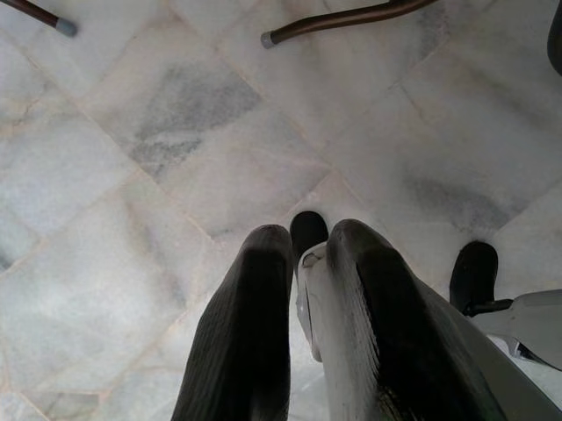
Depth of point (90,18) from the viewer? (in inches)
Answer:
approximately 25.6 inches
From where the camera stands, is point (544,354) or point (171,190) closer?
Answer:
point (544,354)
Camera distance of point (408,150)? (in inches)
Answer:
approximately 25.0 inches
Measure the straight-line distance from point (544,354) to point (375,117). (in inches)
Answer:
approximately 16.6 inches
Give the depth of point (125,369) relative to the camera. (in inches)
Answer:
approximately 25.9 inches
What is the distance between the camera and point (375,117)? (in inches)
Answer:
approximately 25.0 inches
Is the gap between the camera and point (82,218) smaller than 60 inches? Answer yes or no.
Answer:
yes
